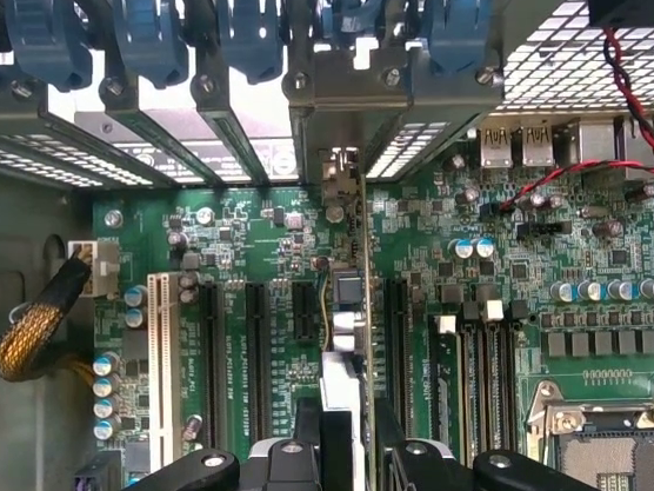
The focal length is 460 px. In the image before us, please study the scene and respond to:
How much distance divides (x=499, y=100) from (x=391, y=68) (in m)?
0.026

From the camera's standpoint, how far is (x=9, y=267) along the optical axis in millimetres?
160

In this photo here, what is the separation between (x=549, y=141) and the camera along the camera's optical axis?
0.197 m

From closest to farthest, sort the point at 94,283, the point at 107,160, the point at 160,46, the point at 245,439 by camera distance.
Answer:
the point at 160,46
the point at 107,160
the point at 94,283
the point at 245,439

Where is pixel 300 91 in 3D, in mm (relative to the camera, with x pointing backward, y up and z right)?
(-101, 34, -6)

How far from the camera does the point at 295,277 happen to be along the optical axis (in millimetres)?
210

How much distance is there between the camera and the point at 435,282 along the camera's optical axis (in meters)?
0.211

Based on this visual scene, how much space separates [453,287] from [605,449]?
0.098m

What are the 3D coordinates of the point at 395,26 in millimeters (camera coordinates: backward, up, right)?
(-99, 47, 15)

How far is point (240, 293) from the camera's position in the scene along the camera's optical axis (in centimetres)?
20.8

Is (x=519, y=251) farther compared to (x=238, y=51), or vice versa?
(x=519, y=251)

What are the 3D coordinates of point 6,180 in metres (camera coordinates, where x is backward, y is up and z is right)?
(-0.158, 0.023, -0.114)

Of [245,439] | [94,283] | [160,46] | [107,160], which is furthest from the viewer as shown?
[245,439]

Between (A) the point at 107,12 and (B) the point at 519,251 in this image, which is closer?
(A) the point at 107,12

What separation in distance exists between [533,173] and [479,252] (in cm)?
4.5

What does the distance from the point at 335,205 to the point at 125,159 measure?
0.093 metres

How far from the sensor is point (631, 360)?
8.37 inches

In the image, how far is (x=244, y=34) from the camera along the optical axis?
8.7 centimetres

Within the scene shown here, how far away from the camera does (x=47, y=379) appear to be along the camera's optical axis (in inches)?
7.08

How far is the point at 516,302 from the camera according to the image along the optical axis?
0.199m

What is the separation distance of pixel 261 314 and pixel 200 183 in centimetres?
6.5

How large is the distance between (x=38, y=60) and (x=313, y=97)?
0.183ft

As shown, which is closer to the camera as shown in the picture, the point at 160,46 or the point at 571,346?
the point at 160,46
